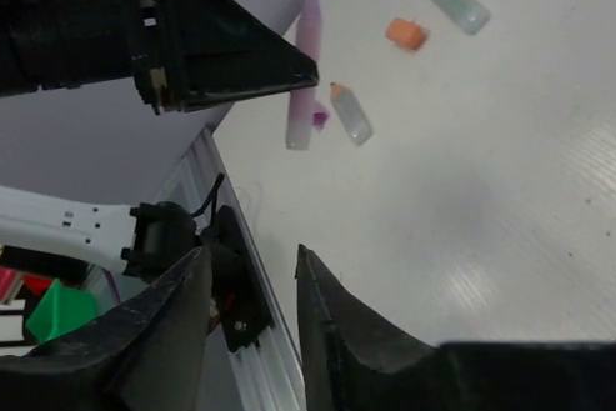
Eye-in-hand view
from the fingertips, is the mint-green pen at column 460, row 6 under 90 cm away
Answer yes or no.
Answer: Yes
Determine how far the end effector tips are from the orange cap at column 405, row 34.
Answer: Around 42.3 cm
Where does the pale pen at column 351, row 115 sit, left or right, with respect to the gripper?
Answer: Right
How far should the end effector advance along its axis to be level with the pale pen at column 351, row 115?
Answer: Around 33.3 cm
